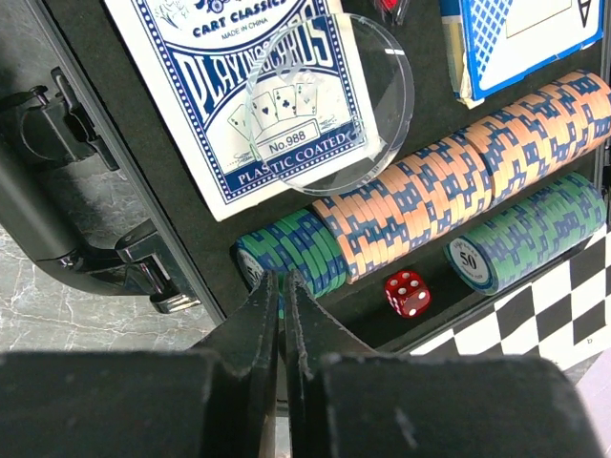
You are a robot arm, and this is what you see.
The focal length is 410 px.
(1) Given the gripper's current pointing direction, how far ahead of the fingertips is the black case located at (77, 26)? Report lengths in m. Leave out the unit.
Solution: 0.035
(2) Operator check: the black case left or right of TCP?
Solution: left
